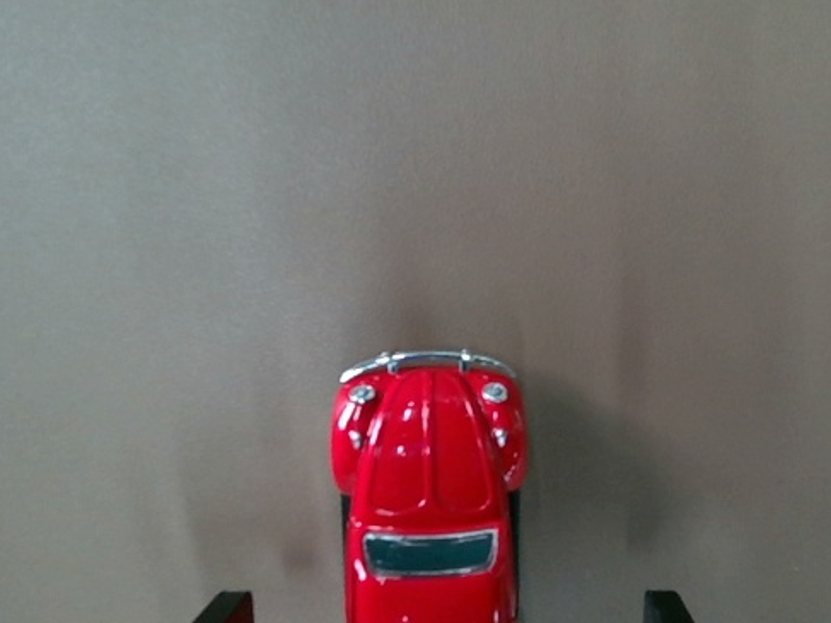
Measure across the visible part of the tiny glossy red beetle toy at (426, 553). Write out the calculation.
Actual span ≈ 3.7 cm
Edges: (345, 553), (516, 553)
Apparent span = 516 - 345 = 171 px
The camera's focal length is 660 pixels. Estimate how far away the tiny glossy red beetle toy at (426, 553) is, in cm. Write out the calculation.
Depth = focal length · actual span / apparent span = 660 · 3.7 / 171 = 14.3 cm
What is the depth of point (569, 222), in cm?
16.3
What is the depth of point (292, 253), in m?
0.16
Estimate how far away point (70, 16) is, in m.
0.15
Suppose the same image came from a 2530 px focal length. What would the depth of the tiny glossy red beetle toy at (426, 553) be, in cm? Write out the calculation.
Depth = focal length · actual span / apparent span = 2530 · 3.7 / 171 = 54.7 cm
